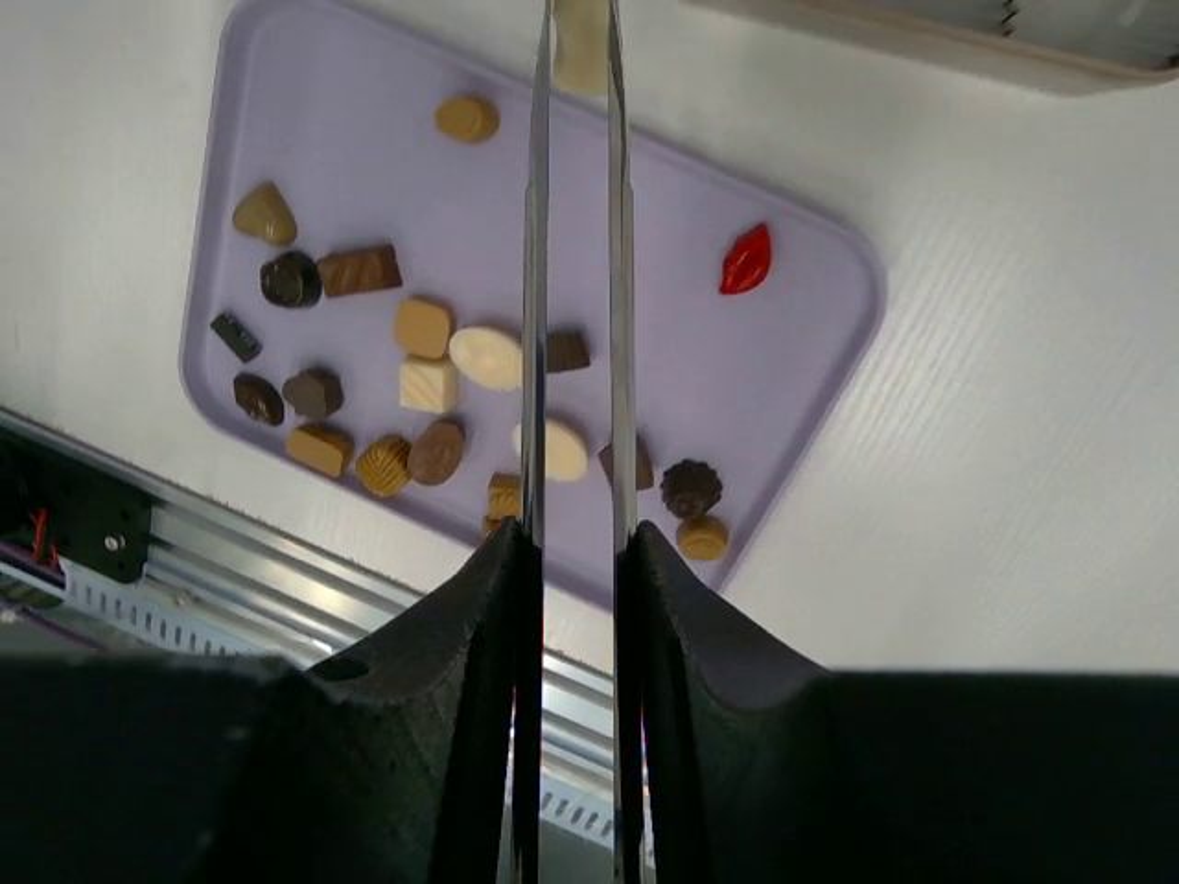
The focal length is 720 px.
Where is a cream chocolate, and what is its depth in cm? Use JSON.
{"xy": [581, 45], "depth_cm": 18.8}
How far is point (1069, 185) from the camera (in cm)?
27.3
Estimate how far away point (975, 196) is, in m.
0.281
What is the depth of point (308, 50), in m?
0.310
